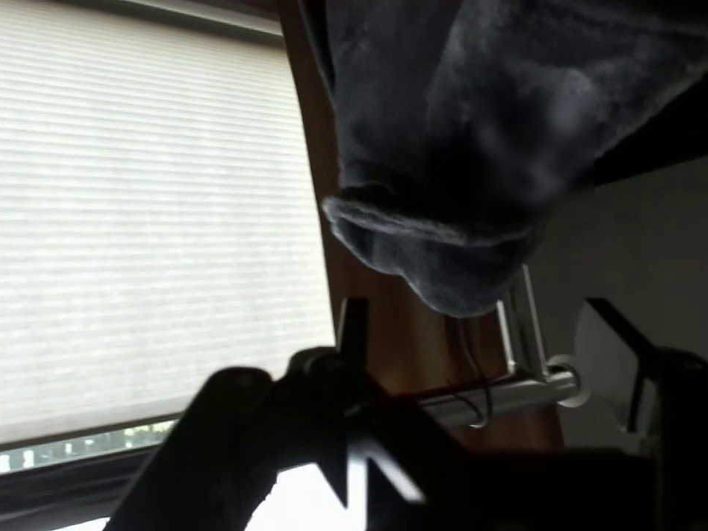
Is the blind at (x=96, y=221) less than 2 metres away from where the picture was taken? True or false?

True.

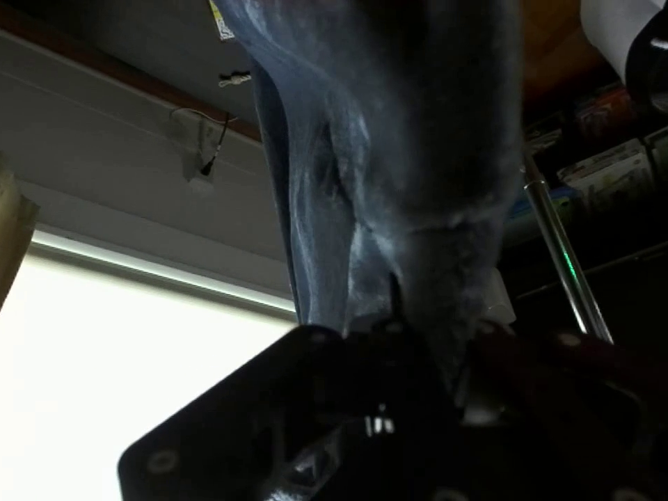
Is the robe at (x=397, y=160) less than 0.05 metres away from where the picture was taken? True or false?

False.

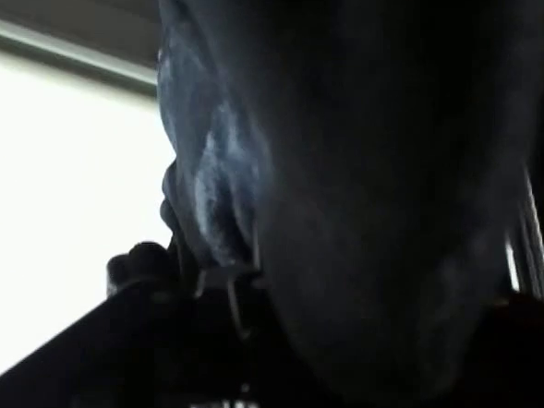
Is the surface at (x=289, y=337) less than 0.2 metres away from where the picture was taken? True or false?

True.

